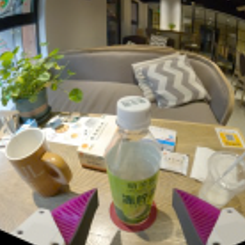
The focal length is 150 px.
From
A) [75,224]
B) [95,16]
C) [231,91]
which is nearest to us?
[75,224]

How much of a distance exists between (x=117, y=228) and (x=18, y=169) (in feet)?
0.665

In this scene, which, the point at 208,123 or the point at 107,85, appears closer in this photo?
the point at 208,123

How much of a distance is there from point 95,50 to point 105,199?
54.96 inches

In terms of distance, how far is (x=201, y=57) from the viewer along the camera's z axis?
1.119 m

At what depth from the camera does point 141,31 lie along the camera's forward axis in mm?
4864

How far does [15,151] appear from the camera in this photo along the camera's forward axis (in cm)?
24.6

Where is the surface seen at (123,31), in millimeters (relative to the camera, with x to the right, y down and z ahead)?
(-30, -2686, 3980)

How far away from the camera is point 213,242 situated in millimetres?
53

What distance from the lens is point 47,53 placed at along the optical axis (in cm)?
159.7

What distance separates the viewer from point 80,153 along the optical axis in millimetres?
328

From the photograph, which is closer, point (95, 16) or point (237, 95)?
point (95, 16)

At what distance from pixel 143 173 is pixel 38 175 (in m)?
0.203

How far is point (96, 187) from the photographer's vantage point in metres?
0.306

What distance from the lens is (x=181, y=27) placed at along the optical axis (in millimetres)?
4496

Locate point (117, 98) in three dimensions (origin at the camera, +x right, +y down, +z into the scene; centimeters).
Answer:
(-3.5, -17.8, 114.4)

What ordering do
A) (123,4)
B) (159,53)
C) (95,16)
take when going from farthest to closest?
1. (123,4)
2. (95,16)
3. (159,53)

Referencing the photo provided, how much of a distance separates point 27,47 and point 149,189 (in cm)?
194.5

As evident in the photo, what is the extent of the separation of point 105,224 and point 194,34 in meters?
5.779

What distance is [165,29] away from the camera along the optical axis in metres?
4.082

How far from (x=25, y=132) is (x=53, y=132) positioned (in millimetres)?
206

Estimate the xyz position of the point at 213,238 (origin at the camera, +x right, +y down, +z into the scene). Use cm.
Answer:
(4.9, 6.4, 5.5)

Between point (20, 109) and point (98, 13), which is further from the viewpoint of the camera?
point (98, 13)
